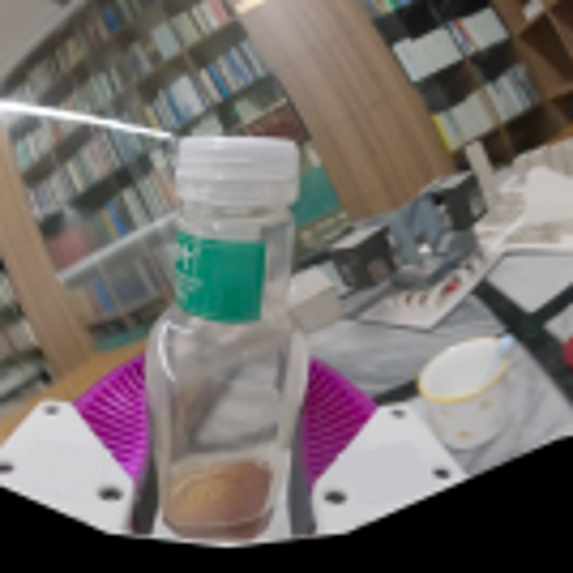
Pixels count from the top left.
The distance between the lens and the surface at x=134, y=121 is 2.31 m.
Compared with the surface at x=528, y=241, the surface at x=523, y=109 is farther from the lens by 1.27 m.
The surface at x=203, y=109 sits 2.23 m from the camera.
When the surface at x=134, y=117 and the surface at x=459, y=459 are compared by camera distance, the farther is the surface at x=134, y=117.
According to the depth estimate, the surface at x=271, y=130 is 2.23 m from the camera.
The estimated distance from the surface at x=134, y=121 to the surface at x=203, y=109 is 0.54 m.
